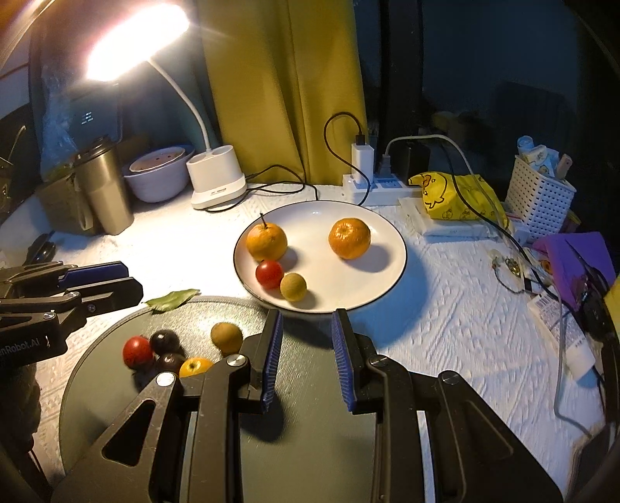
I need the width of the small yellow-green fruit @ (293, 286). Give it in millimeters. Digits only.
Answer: 25
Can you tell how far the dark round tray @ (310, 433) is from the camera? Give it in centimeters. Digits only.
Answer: 12.8
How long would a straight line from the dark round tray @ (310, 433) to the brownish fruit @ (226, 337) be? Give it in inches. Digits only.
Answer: 3.7
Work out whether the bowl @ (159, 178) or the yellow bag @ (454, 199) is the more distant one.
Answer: bowl
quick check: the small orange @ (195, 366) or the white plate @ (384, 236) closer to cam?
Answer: small orange
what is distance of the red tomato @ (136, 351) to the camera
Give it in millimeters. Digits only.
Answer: 148
